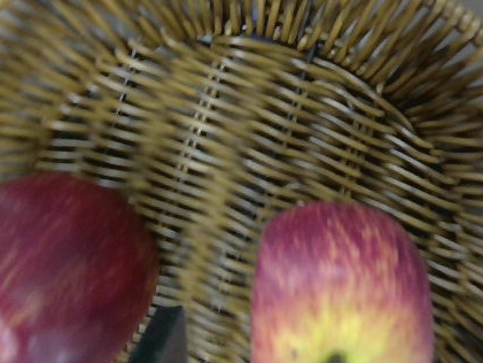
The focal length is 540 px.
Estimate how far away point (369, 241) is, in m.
0.17
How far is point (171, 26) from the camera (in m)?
0.22
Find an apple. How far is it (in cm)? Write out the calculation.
Location: (342, 313)
Opposite edges: (251, 311), (431, 311)
Apparent size = 431 - 251 = 180 px
Actual size ≈ 6.0 cm
Depth = focal length · actual size / apparent size = 540 · 6.0 / 180 = 18.0 cm
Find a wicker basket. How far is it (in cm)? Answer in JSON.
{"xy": [230, 71], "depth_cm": 22.4}
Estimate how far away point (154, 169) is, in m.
0.24
